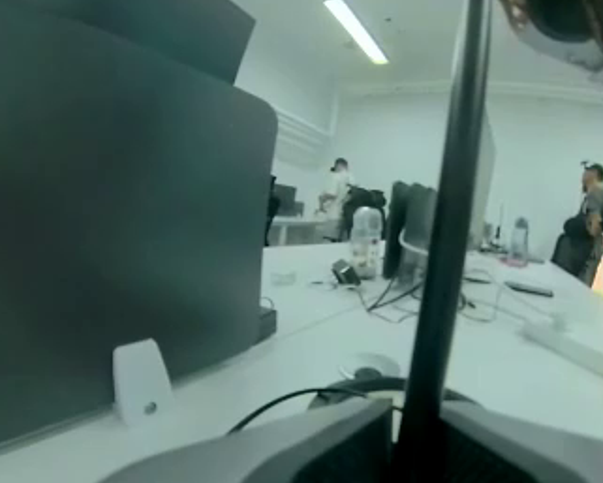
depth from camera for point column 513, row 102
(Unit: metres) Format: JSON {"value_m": 2.956}
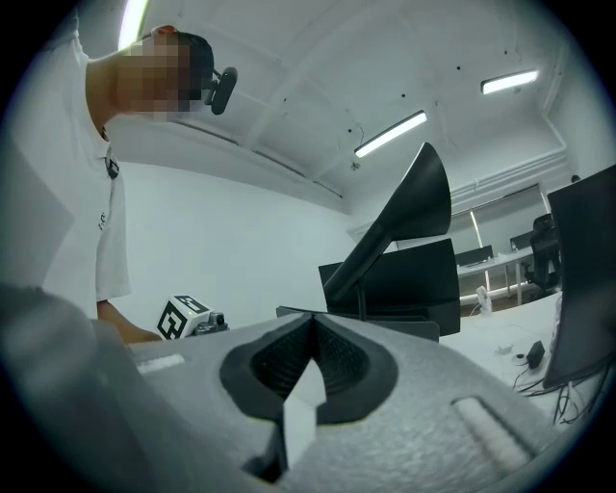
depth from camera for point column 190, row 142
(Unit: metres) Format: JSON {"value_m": 1.518}
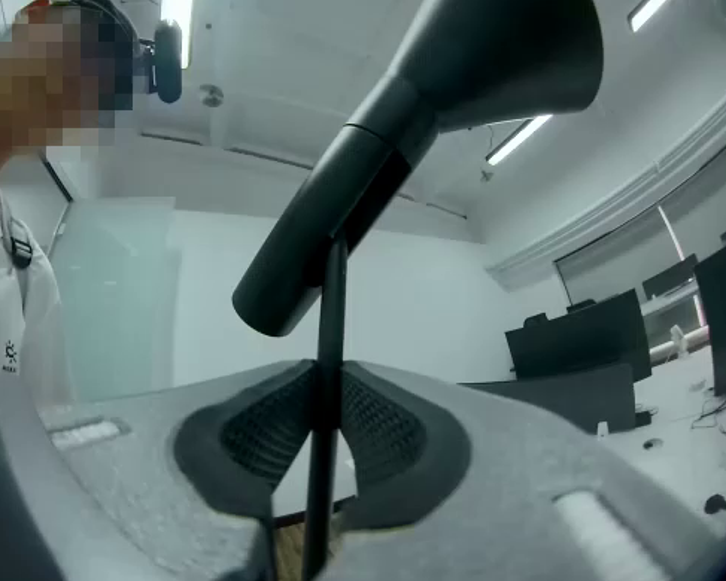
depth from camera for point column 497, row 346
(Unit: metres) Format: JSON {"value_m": 2.949}
